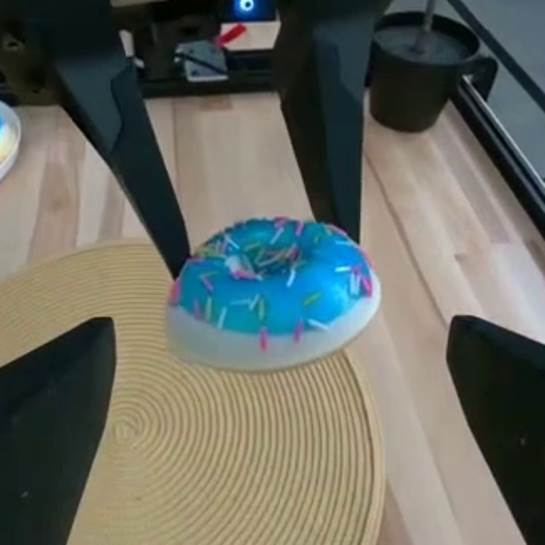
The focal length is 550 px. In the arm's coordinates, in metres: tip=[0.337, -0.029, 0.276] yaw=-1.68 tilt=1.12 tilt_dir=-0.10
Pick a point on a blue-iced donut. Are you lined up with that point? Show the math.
Blue-iced donut: at (274, 299)
Where the gripper would land if lowered straight down: (297, 345)
Error right in the image ≈ -0.005 m
Error up in the image ≈ 0.005 m
Image right, in the arm's axes = (cos(yaw), sin(yaw)) = (cos(-1.68), sin(-1.68)) = (-0.109, -0.994)
Image up, in the arm's axes = (-sin(yaw), cos(yaw)) = (0.994, -0.109)
Move = error right × image right + error up × image up = -0.005 × (-0.109, -0.994) + 0.005 × (0.994, -0.109) = (0.006, 0.004) m
Goal = tip + move = (0.337, -0.029) + (0.006, 0.004) = (0.343, -0.025) m
Length of the move = √(0.006² + 0.004²) = 0.007 m
Lined up (within 0.02 m)? 0.007 < 0.02, so yes
